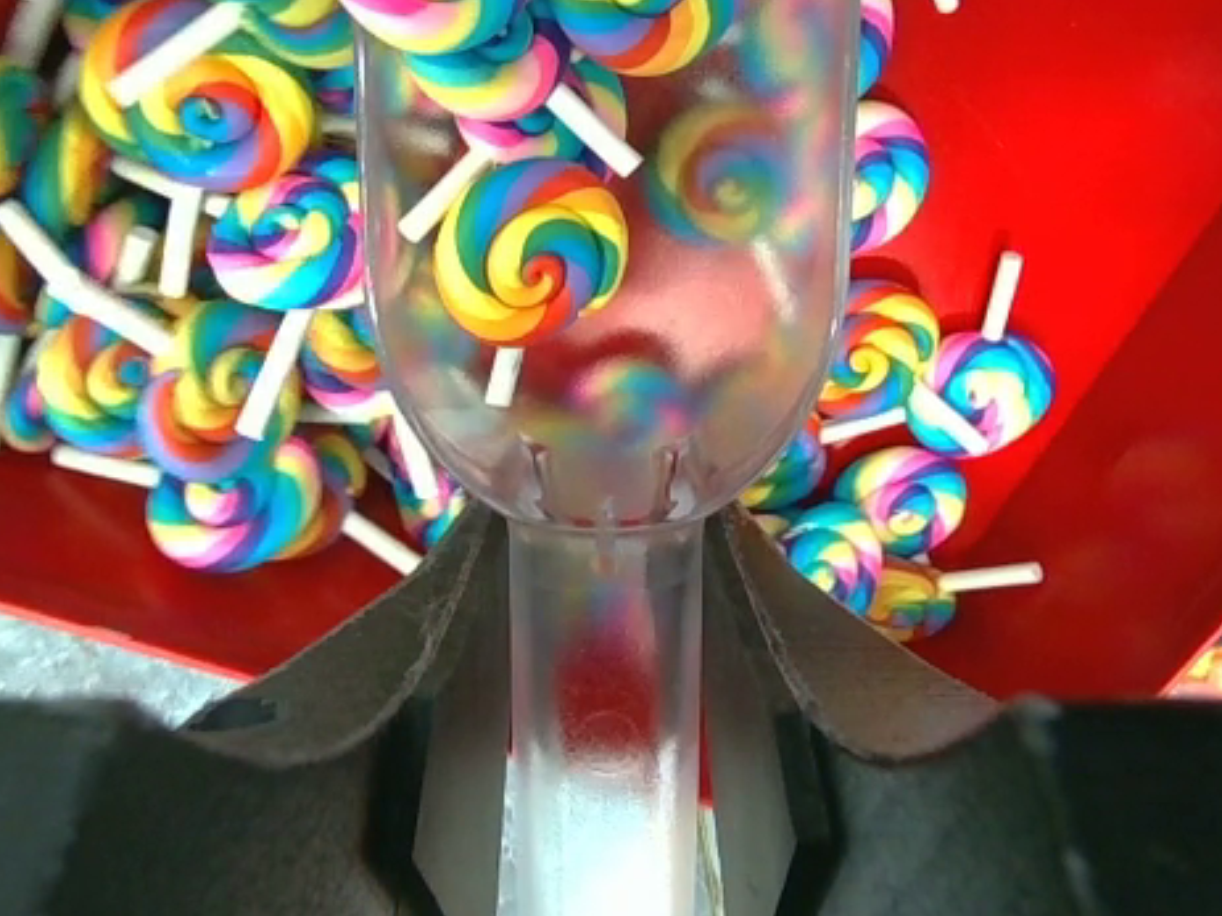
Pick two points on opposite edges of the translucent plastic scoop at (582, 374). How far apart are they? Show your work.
Physical size ≈ 5.4 cm
Endpoints: (386, 374), (822, 374)
Size in pixels = 822 − 386 = 436 px
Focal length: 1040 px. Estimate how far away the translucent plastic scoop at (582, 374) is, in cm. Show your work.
Depth = focal length × physical size ÷ size in pixels = 1040 × 5.4 ÷ 436 = 12.9 cm
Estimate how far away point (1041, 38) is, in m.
0.170
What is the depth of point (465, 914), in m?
0.093
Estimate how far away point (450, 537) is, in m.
0.125
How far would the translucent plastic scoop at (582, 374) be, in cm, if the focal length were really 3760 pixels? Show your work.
Depth = focal length × physical size ÷ size in pixels = 3760 × 5.4 ÷ 436 = 46.6 cm
